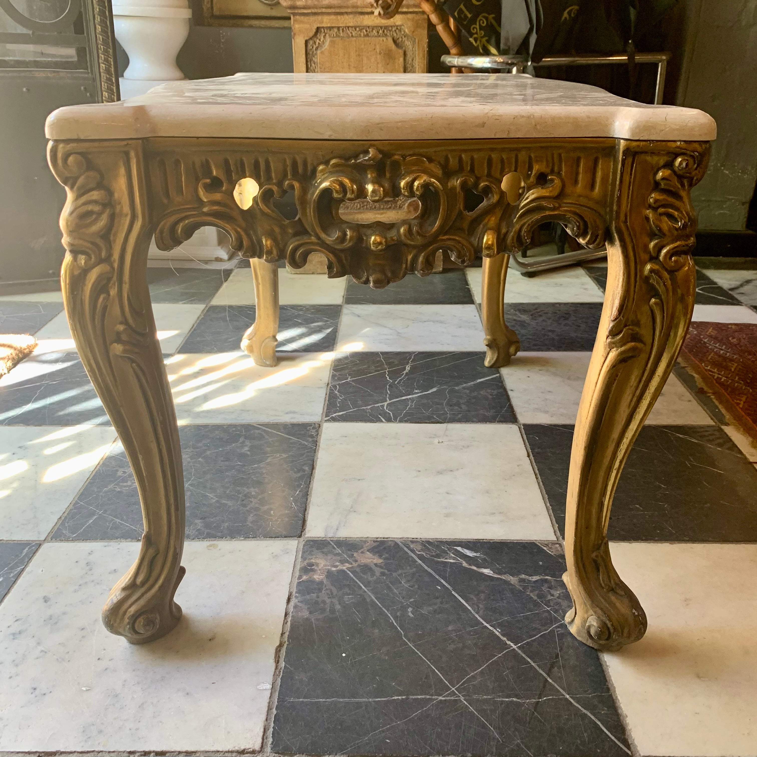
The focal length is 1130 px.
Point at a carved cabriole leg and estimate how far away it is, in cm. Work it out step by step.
Pixel: (629, 369)
Edge pixels: (587, 642), (667, 146)
Span in the image = √((667 - 587)² + (642 - 146)²) = 502 px
Physical span ≈ 48.4 cm
Depth = focal length × physical span / span in the image = 1130 × 48.4 / 502 = 108.9 cm
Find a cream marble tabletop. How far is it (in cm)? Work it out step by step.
Pixel: (378, 110)
Edge pixels: (51, 114), (714, 123)
Span in the image = √((714 - 51)² + (123 - 114)²) = 663 px
Physical span ≈ 61.0 cm
Depth = focal length × physical span / span in the image = 1130 × 61.0 / 663 = 104.0 cm
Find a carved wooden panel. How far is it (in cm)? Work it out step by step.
Pixel: (377, 199)
Edge pixels: (154, 199), (604, 195)
Span in the image = √((604 - 154)² + (199 - 195)²) = 450 px
Physical span ≈ 42.4 cm
Depth = focal length × physical span / span in the image = 1130 × 42.4 / 450 = 106.5 cm
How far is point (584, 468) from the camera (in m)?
1.152
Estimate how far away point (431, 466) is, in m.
1.576
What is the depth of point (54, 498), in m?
1.491
